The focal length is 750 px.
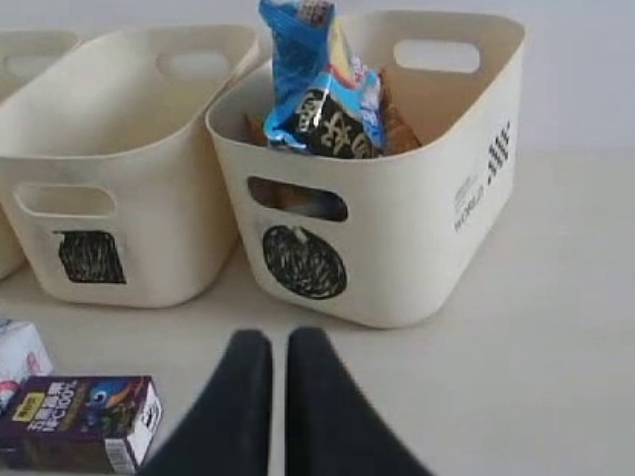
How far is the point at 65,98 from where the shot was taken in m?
0.65

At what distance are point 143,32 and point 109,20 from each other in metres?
0.04

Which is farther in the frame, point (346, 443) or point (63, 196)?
point (63, 196)

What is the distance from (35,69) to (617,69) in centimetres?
54.6

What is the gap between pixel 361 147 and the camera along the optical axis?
1.602 ft

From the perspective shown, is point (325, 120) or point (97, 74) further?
point (97, 74)

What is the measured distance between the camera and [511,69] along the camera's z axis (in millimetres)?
538

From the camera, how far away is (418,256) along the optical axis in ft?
1.63

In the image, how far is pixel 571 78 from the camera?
0.66 meters

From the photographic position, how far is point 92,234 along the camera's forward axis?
1.755ft

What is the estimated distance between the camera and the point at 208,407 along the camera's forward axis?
0.09 m

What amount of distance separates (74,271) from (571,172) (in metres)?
0.43

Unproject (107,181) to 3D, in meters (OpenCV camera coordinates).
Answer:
(-0.139, -0.037, 0.494)

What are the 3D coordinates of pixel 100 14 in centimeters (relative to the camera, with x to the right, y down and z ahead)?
(-21.1, -21.6, 71.1)

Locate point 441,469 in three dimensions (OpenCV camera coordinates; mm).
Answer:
(68, 128, 438)

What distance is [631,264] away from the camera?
1.839 feet

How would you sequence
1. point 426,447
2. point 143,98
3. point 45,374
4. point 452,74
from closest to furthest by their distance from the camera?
point 426,447 → point 45,374 → point 452,74 → point 143,98

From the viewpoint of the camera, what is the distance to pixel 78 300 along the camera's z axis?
59.3 centimetres

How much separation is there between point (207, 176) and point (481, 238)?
21.6 centimetres

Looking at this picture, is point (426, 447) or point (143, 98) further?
point (143, 98)

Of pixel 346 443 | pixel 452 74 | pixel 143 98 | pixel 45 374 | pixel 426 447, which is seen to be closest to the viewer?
pixel 346 443

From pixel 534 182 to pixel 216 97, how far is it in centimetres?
29.3

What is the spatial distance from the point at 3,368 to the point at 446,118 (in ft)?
1.33
